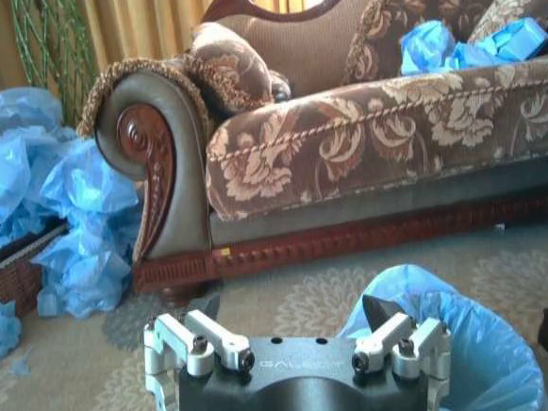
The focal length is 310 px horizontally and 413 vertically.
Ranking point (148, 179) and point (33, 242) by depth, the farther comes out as point (33, 242).
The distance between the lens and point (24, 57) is 175.3 cm.
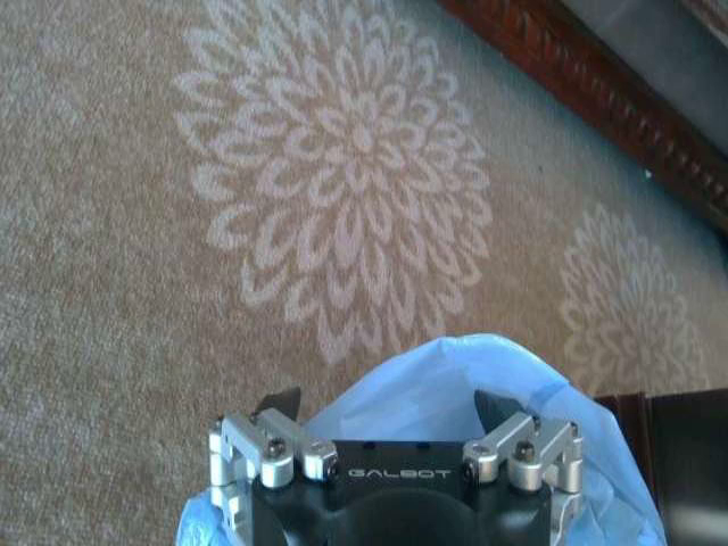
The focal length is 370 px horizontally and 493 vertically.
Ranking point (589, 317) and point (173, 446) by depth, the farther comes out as point (589, 317).
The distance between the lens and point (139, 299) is 33.7 cm.
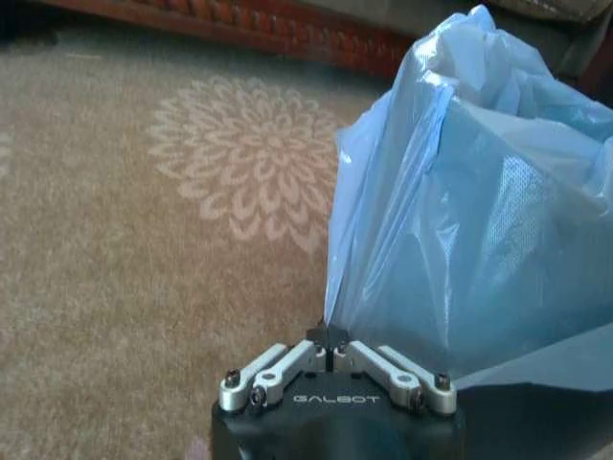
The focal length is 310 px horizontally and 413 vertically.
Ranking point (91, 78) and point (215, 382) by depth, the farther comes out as point (91, 78).
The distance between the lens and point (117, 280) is 34.8 cm.
